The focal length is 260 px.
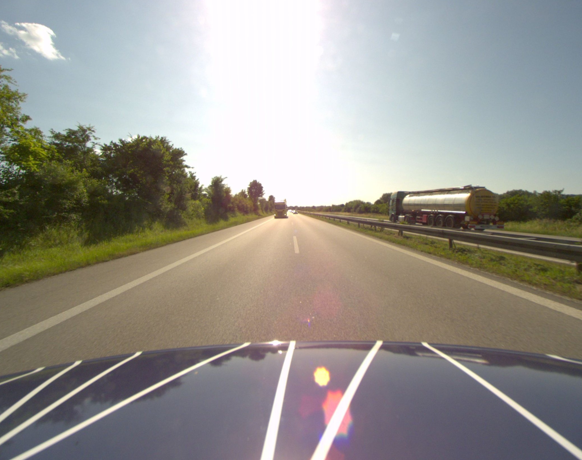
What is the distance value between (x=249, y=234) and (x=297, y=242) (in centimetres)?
611

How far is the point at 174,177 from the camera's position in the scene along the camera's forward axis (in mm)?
29970

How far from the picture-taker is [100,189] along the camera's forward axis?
1534 cm

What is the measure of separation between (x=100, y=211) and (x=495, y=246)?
57.5ft

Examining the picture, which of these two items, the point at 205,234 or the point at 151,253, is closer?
the point at 151,253

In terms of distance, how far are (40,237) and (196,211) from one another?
14688mm

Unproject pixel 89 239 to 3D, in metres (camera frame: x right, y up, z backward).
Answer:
(-9.78, -0.44, -12.56)

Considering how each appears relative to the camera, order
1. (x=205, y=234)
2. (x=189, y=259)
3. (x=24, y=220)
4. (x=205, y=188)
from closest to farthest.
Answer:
(x=189, y=259)
(x=24, y=220)
(x=205, y=234)
(x=205, y=188)

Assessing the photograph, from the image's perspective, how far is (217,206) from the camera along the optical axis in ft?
122

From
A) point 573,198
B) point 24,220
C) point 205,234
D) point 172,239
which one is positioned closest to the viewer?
point 24,220

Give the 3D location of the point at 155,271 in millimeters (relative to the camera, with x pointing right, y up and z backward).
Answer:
(-3883, -1158, -7475)

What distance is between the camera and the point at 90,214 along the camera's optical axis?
551 inches

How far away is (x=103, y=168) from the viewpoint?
818 inches

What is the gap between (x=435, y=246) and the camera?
10320mm

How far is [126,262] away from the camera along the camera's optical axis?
904 cm

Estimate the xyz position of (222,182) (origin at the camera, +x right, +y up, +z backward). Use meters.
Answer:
(-10.14, 7.03, -37.28)

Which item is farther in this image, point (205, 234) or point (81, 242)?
point (205, 234)

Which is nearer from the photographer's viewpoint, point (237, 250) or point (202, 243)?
point (237, 250)

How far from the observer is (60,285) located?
6329mm

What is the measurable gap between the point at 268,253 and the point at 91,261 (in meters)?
5.94

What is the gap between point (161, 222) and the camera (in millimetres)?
20556

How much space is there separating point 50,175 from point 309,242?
11.9 m

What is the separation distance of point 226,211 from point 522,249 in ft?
128
